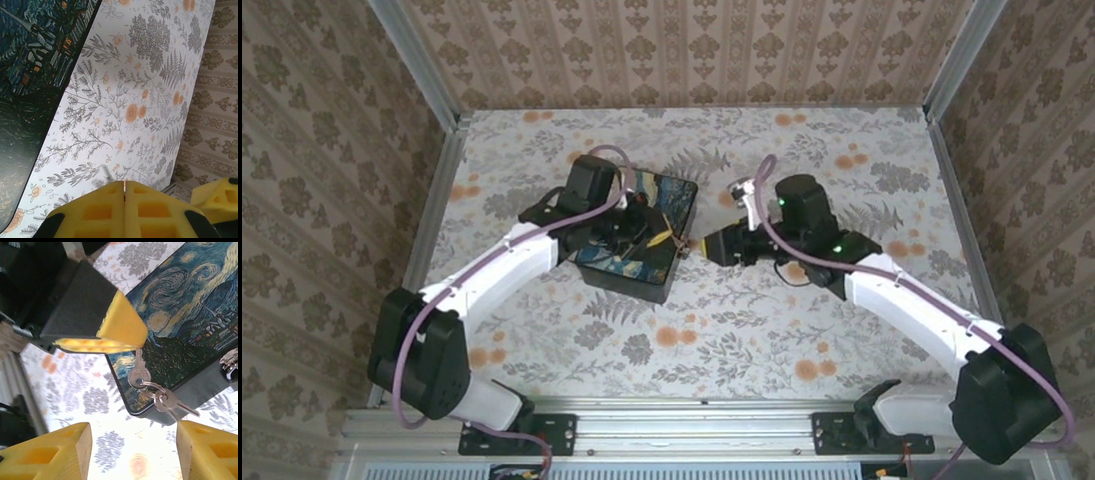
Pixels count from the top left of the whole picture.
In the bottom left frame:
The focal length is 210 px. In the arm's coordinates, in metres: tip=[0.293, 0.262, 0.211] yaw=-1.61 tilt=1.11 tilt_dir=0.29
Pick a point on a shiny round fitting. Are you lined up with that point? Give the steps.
Shiny round fitting: pixel (234, 364)
Where the gripper would land if lowered vertically: (226, 462)
Offset right in the picture ≈ 0.041 m
Offset up in the picture ≈ 0.084 m
Picture right, in the arm's axes = (cos(yaw), sin(yaw)) = (cos(-1.61), sin(-1.61)) = (-0.039, -0.999)
Picture up, in the arm's axes = (-sin(yaw), cos(yaw)) = (0.999, -0.039)
Move = offset right × picture right + offset up × picture up = 0.041 × (-0.039, -0.999) + 0.084 × (0.999, -0.039) = (0.082, -0.044) m
Target = tip + move = (0.293, 0.262) + (0.082, -0.044) = (0.375, 0.218) m
Length of the move = √(0.082² + (-0.044)²) = 0.093 m
Lined up (within 0.02 m)? 0.093 ≥ 0.02, so no
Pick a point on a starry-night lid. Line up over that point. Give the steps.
Starry-night lid: pixel (211, 314)
Where the gripper would land if lowered vertically: (226, 462)
Offset right in the picture ≈ 0.035 m, after correcting for the viewing angle (in raw pixels, the point is left of the landing spot)
Offset up in the picture ≈ 0.134 m
Picture right, in the arm's axes = (cos(yaw), sin(yaw)) = (cos(-1.61), sin(-1.61)) = (-0.039, -0.999)
Picture up, in the arm's axes = (-sin(yaw), cos(yaw)) = (0.999, -0.039)
Move = offset right × picture right + offset up × picture up = 0.035 × (-0.039, -0.999) + 0.134 × (0.999, -0.039) = (0.133, -0.040) m
Target = tip + move = (0.293, 0.262) + (0.133, -0.040) = (0.426, 0.222) m
Length of the move = √(0.133² + (-0.040)²) = 0.139 m
Lined up to begin with (within 0.02 m)? 0.139 ≥ 0.02, so no
